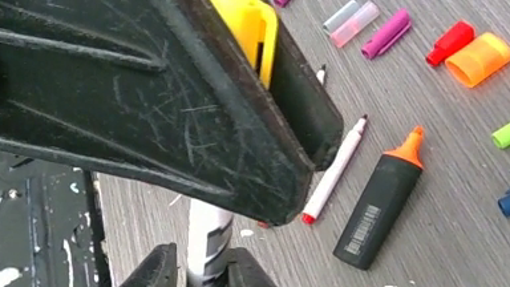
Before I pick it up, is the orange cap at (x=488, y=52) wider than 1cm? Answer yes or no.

yes

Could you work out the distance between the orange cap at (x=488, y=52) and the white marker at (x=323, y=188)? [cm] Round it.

13cm

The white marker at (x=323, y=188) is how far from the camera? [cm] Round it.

35cm

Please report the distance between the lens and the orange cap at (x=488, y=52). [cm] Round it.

33cm

